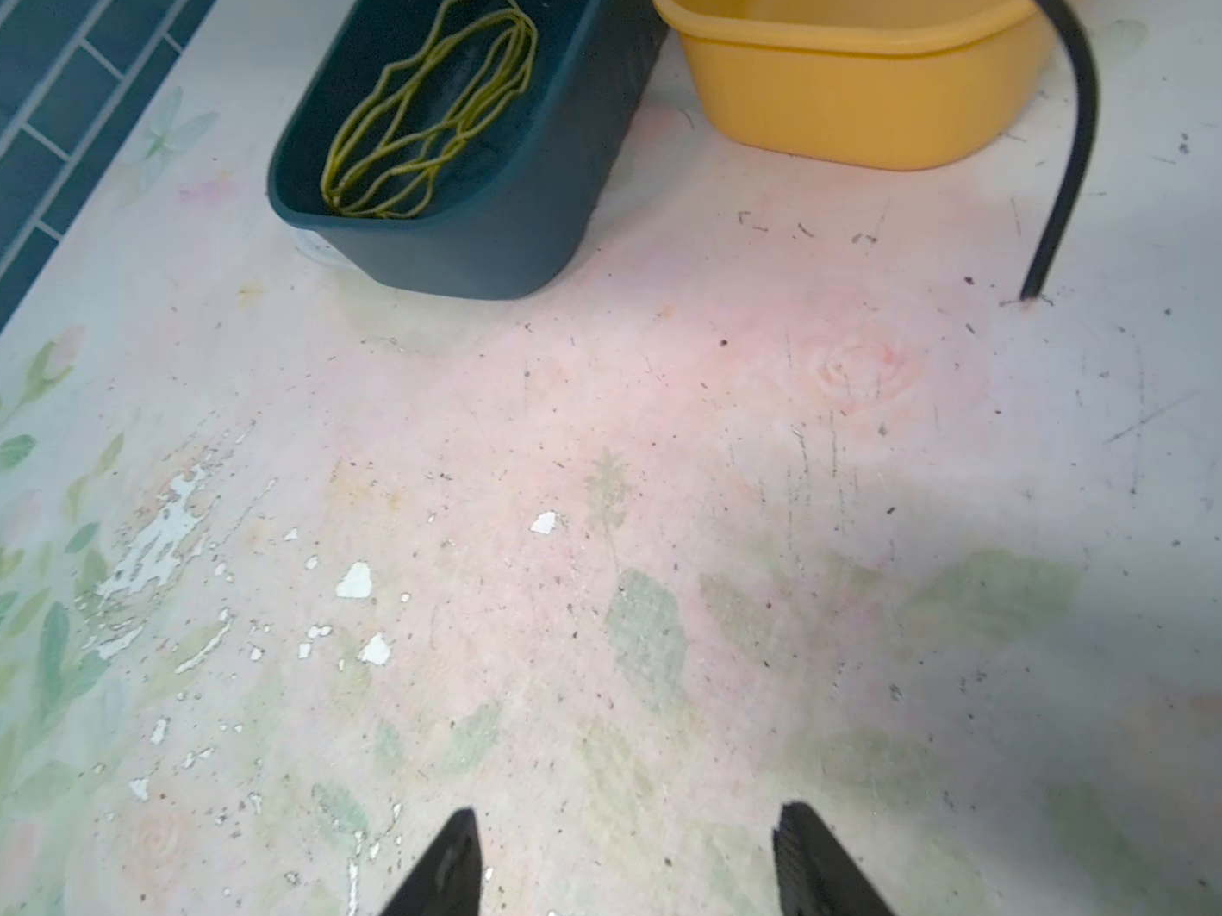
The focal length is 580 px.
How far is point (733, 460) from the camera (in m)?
0.232
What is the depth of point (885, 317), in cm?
23.0
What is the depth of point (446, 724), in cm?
23.8
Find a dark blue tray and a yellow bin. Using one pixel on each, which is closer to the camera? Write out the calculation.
Dark blue tray: pixel (495, 236), depth ≈ 25.0 cm
Yellow bin: pixel (875, 64), depth ≈ 20.0 cm
Depths: 20.0 < 25.0
Closer to the camera: yellow bin
